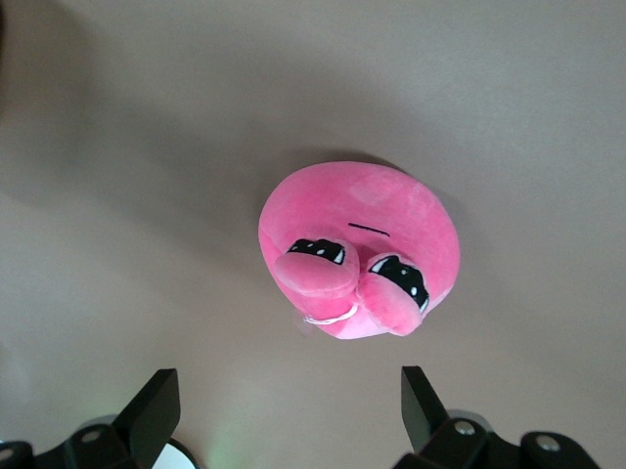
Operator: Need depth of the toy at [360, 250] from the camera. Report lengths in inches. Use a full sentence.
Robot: The camera is separated from the toy at [360, 250] by 11.3 in.
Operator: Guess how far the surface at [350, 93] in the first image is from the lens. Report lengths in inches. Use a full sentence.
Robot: Along the camera's viewing axis, the surface at [350, 93] in the first image is 14.8 in out.
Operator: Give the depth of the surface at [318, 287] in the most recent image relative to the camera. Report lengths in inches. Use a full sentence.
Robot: Seen from the camera, the surface at [318, 287] in the most recent image lies at a depth of 9.6 in.
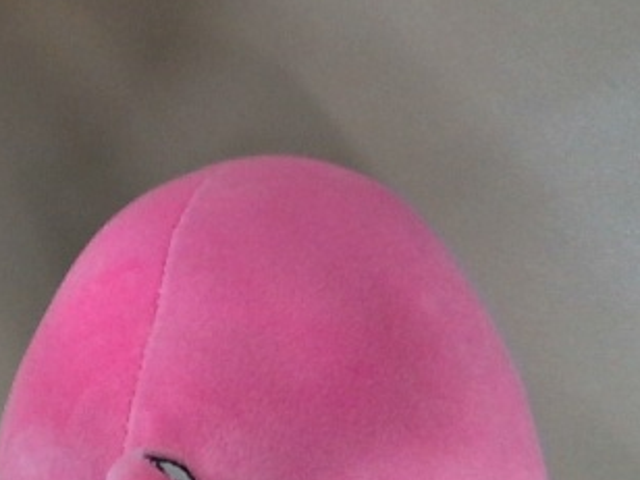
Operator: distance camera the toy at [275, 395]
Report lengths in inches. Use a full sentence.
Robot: From the lens, the toy at [275, 395] is about 6.6 in away.
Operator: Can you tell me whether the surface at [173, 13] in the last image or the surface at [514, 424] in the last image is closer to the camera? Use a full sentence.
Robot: Between the surface at [514, 424] in the last image and the surface at [173, 13] in the last image, the nearer to the camera turns out to be the surface at [514, 424] in the last image.
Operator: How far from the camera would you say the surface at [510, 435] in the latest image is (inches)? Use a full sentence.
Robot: From the lens, the surface at [510, 435] in the latest image is about 7.9 in away.
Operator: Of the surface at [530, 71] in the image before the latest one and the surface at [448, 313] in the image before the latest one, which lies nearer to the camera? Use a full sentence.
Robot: Looking at the surface at [530, 71] in the image before the latest one and the surface at [448, 313] in the image before the latest one, what sits nearer the lens is the surface at [530, 71] in the image before the latest one.
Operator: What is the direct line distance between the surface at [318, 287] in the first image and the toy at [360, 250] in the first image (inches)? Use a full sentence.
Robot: Between the surface at [318, 287] in the first image and the toy at [360, 250] in the first image, the distance is 2.3 in.
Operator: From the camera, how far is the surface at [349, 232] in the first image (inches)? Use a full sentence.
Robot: The distance between the lens and the surface at [349, 232] in the first image is 11.8 in.
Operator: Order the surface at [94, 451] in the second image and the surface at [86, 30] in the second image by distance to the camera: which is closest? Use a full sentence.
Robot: Comparing the surface at [94, 451] in the second image and the surface at [86, 30] in the second image, the smaller distance from the camera belongs to the surface at [94, 451] in the second image.
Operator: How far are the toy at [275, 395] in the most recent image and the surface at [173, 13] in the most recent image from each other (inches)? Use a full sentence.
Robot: A string stretched from the toy at [275, 395] in the most recent image to the surface at [173, 13] in the most recent image would measure 12.7 in.
